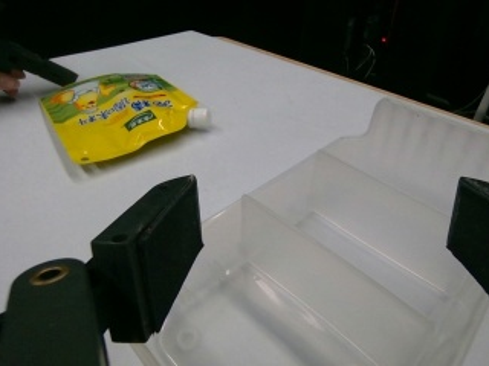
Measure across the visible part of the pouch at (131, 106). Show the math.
True size: about 14.1 cm
Edge pixels: (57, 136), (176, 88)
Size in pixels = sqrt((176 - 57)^2 + (136 - 88)^2) = 128 px
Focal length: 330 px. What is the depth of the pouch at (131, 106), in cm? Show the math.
Distance from the camera = focal length * true size / size in pixels = 330 * 14.1 / 128 = 36.4 cm
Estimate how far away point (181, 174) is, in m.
0.31
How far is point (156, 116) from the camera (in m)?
0.36
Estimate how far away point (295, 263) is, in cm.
20.0
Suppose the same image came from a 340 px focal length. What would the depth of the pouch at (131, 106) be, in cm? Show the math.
Distance from the camera = focal length * true size / size in pixels = 340 * 14.1 / 128 = 37.5 cm
